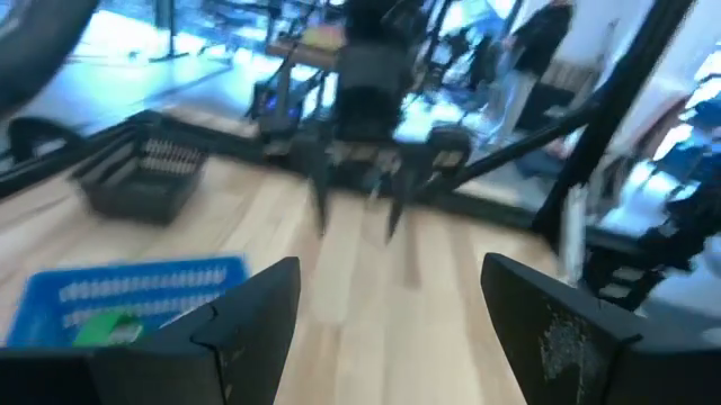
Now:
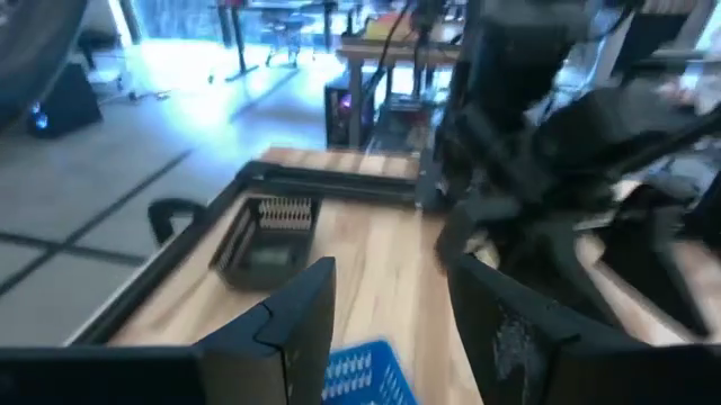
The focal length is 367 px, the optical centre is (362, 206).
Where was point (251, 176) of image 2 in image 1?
[144, 122]
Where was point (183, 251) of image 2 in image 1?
[45, 172]
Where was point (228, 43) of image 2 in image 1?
[159, 25]
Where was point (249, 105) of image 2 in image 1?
[171, 89]
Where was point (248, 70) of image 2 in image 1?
[176, 55]
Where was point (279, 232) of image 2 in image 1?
[162, 173]
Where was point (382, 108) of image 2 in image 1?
[309, 117]
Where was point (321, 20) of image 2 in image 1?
[264, 24]
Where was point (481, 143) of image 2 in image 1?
moved
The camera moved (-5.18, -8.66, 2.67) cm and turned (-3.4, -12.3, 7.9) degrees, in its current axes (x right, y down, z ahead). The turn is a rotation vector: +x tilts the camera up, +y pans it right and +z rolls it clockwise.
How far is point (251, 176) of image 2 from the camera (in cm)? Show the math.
In image 1: (144, 122)
Lens distortion: small
With the camera's turn undone = (144, 122) rotated by (3.4, 12.3, -7.9) degrees = (228, 131)
Parallax in y = 131 - 176 = -45 px
Pixels from centre = 131 - 206 = -75 px
Depth = (focal length × move down - pixels from centre × move ahead) / parallax = (367 × (-8.66) - (-75) × 2.67) / (-45) = (-3178.22 - (-200.25)) / (-45) = -2977.97 / (-45) = 66.2 cm
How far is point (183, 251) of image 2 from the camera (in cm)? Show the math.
In image 1: (45, 172)
Lens distortion: small
With the camera's turn undone = (45, 172) rotated by (3.4, 12.3, -7.9) degrees = (159, 189)
Parallax in y = 189 - 251 = -62 px
Pixels from centre = 189 - 206 = -17 px
Depth = (focal length × move down - pixels from centre × move ahead) / parallax = (367 × (-8.66) - (-17) × 2.67) / (-62) = (-3178.22 - (-45.39)) / (-62) = -3132.83 / (-62) = 50.5 cm
